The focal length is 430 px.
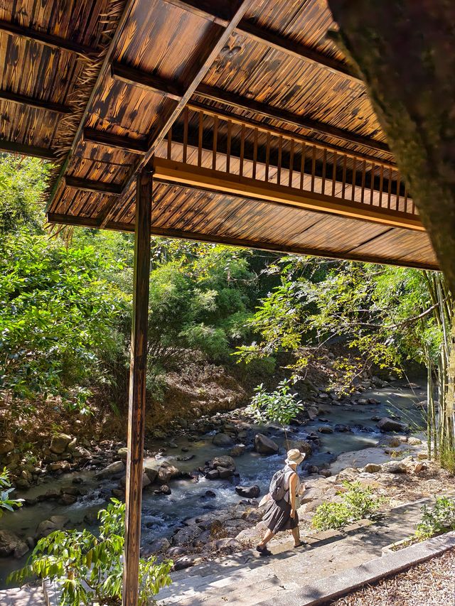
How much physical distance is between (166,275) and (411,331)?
15.9ft

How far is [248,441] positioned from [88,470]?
3.05 metres

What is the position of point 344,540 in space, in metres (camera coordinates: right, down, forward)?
(1.00, 2.03, 3.66)

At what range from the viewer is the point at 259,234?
9.78 ft

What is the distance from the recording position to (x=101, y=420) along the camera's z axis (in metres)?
8.06

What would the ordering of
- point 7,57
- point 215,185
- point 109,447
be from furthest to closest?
point 109,447 → point 215,185 → point 7,57

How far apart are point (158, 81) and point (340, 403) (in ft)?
34.8

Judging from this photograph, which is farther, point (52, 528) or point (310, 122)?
point (52, 528)

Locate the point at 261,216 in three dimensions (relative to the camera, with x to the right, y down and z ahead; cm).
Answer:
(21, -55, 270)

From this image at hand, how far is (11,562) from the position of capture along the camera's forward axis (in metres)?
4.23

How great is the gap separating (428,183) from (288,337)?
16.4 feet

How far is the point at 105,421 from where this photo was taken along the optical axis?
26.4 feet

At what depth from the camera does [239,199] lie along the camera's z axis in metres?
2.43

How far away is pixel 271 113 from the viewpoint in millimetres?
2023

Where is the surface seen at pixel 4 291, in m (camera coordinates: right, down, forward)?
(-1.86, -0.10, 3.59)

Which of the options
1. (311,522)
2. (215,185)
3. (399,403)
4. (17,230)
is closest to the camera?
(215,185)

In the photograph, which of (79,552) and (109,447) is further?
(109,447)

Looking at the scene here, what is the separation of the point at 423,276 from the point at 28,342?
4570mm

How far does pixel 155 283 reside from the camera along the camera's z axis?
877 cm

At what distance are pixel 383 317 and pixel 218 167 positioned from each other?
4921 mm

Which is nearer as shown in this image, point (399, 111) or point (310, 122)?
point (399, 111)

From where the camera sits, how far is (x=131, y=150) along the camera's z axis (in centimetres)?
175

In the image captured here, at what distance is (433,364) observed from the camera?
6355 mm
